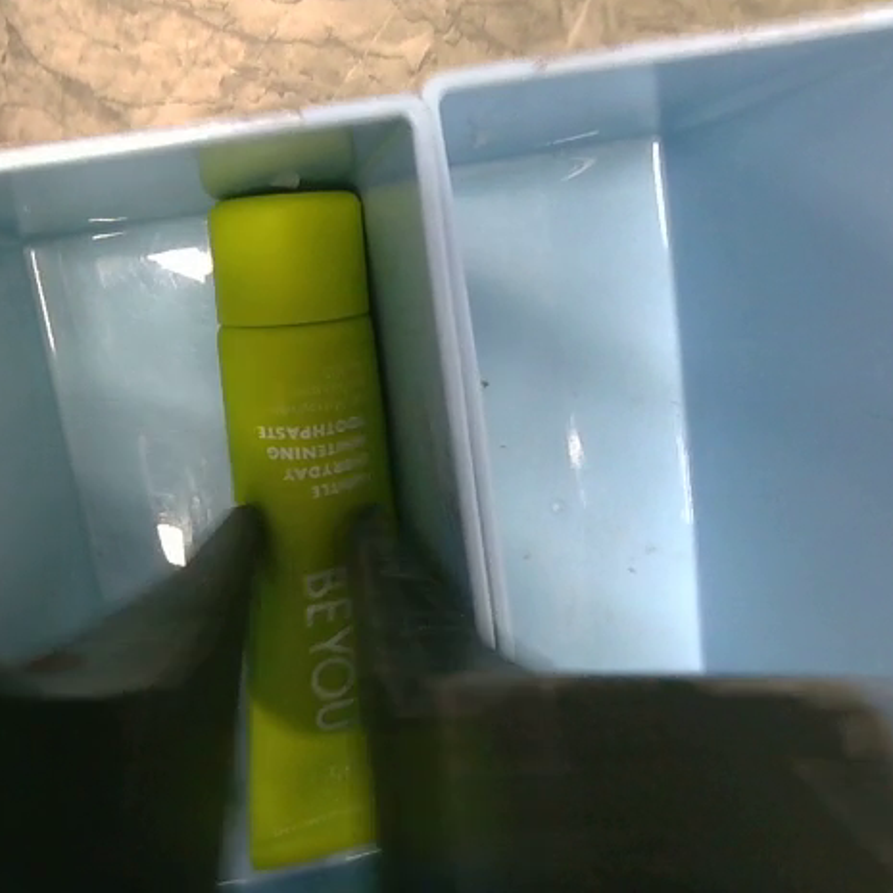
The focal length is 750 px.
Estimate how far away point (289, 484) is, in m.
0.13
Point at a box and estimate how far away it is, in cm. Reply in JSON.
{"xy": [659, 260], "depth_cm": 16.7}
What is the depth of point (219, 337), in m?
0.13
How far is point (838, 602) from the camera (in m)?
0.14
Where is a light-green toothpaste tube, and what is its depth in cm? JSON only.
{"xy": [296, 346], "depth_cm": 12.4}
